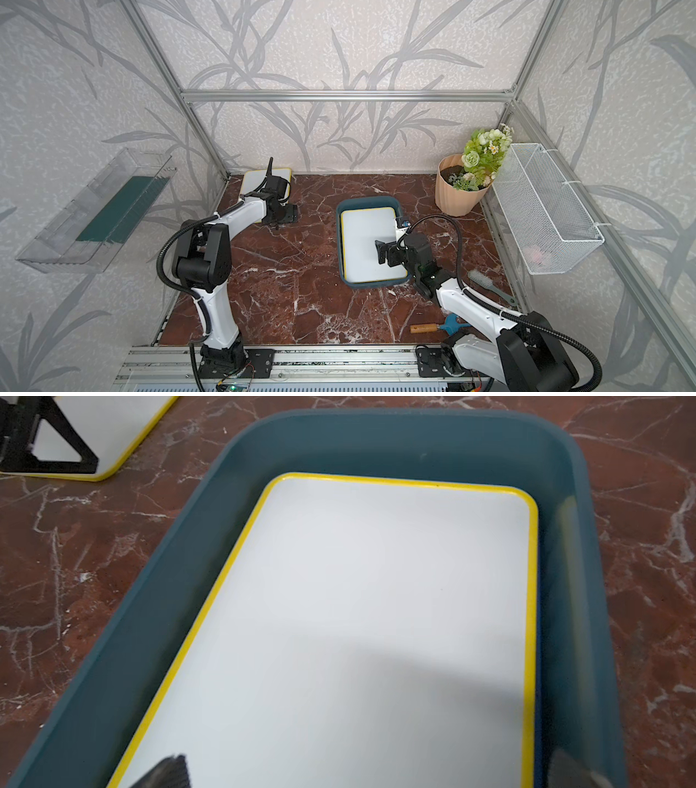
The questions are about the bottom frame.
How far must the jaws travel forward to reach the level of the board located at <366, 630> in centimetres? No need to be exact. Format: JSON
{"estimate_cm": 12}
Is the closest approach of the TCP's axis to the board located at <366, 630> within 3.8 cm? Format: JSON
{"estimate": false}
